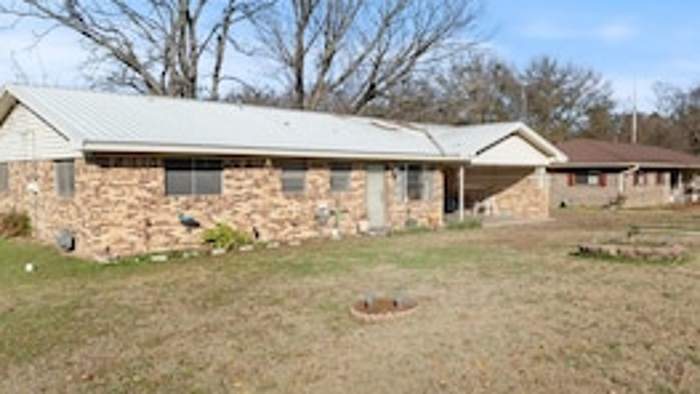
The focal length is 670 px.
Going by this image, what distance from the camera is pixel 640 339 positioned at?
7136mm

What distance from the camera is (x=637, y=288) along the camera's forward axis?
392 inches

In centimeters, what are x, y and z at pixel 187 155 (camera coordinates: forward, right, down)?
(1518, -355, -93)

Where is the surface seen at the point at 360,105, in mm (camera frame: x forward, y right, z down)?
(33886, 640, -4661)

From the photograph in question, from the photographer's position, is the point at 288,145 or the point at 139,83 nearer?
the point at 288,145

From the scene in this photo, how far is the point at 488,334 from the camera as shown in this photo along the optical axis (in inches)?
296

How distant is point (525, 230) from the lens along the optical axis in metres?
20.4

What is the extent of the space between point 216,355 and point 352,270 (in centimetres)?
555

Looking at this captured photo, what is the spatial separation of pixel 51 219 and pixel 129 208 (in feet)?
9.74

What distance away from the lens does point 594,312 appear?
8425 millimetres

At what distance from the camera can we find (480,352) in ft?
22.4

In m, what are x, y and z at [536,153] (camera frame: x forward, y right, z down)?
(24.51, 6.98, -1.65)

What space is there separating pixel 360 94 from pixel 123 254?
826 inches

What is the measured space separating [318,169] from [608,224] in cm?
1059

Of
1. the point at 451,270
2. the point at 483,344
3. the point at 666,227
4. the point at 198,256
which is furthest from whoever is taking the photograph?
the point at 666,227

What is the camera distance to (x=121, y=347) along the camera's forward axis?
7.55 m

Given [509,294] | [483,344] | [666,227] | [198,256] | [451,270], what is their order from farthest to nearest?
[666,227]
[198,256]
[451,270]
[509,294]
[483,344]

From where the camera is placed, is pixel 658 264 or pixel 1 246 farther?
pixel 1 246

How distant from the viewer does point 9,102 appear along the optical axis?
1794cm

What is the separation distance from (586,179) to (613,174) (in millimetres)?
1498

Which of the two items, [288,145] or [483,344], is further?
[288,145]

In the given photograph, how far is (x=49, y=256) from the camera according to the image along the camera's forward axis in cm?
1472

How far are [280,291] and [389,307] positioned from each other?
91.3 inches
